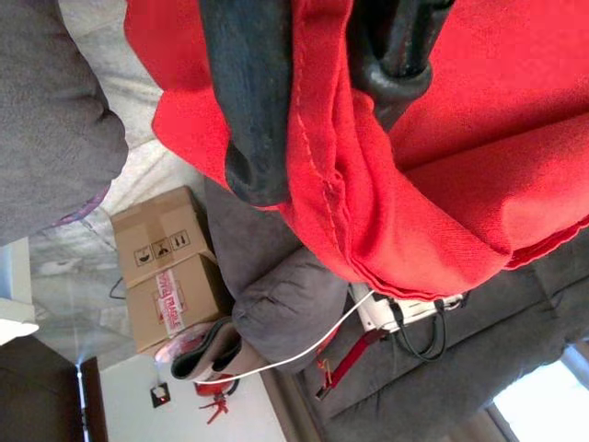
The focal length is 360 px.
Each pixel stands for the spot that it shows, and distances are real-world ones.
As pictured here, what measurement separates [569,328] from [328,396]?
0.857 m

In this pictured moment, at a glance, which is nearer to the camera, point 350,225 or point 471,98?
point 350,225

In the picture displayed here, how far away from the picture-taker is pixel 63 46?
0.750 feet

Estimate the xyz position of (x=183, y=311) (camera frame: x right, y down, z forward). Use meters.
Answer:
(-0.289, 0.232, 0.925)

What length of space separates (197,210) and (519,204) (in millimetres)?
1042

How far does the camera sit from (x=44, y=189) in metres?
0.249

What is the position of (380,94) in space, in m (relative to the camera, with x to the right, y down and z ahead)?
(0.014, -0.021, 0.061)

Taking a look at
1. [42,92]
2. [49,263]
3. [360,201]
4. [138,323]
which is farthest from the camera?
[49,263]

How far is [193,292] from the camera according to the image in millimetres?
941

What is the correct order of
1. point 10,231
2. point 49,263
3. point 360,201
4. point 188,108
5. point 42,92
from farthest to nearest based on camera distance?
point 49,263 → point 10,231 → point 42,92 → point 188,108 → point 360,201

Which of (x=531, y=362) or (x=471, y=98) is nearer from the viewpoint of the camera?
(x=471, y=98)

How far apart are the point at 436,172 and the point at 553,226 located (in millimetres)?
33

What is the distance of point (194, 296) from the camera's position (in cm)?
93.5

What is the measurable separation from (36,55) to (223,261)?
604 millimetres

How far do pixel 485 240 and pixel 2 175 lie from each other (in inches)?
10.57

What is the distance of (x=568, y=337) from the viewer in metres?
1.234

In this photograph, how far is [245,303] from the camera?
71.0cm

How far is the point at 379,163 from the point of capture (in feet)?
0.206

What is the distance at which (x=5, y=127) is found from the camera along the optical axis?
8.17 inches

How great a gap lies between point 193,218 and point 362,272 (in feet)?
3.285

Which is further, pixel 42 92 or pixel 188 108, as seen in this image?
pixel 42 92

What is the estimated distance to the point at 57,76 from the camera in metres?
0.223

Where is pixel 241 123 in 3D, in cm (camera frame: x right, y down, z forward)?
(-0.9, -1.6, 6.1)
